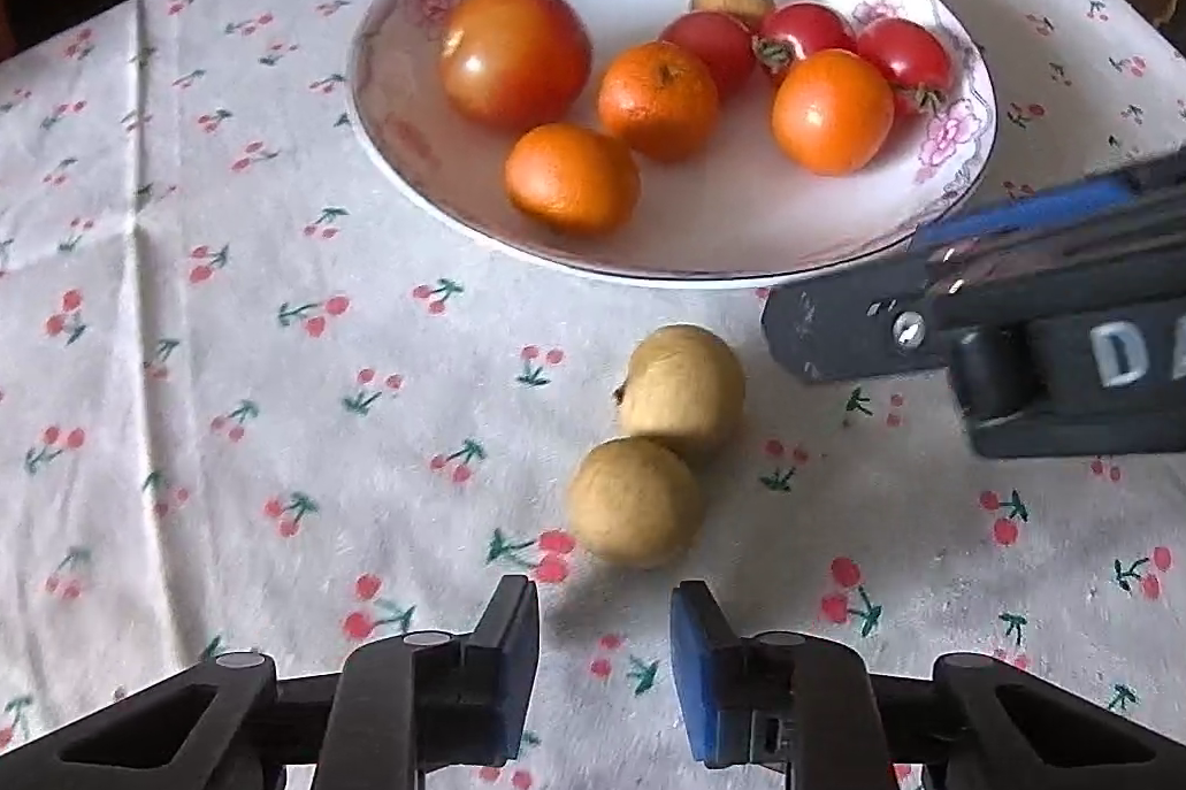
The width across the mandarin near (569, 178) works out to 0.032 m.
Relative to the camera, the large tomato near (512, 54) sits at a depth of 0.213 m.
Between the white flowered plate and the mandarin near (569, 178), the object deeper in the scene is the white flowered plate.
